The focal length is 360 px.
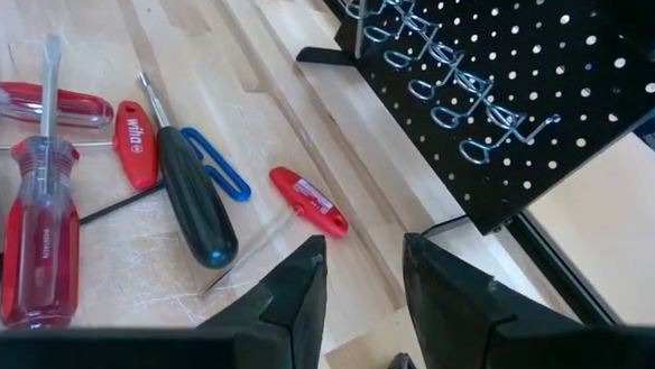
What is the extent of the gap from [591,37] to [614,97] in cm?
4.5

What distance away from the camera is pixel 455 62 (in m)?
0.333

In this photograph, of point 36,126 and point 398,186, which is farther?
point 398,186

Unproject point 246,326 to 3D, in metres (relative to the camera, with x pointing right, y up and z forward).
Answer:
(-0.013, -0.023, 0.057)

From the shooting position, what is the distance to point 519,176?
302 millimetres

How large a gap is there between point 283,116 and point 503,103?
19.9 cm

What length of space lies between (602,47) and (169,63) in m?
0.350

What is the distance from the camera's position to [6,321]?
0.527 feet

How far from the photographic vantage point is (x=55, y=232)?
0.180m

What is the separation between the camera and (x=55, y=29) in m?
0.307

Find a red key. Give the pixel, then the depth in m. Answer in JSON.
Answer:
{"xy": [307, 201], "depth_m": 0.284}

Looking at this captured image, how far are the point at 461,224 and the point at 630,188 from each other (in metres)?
0.521

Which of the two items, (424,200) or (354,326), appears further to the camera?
(424,200)

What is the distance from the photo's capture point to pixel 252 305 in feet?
0.210

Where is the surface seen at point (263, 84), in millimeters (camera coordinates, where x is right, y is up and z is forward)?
(-67, 103, 379)

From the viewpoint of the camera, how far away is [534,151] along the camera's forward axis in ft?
0.953

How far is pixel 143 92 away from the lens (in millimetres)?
304

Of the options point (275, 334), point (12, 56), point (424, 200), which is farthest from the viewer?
point (424, 200)
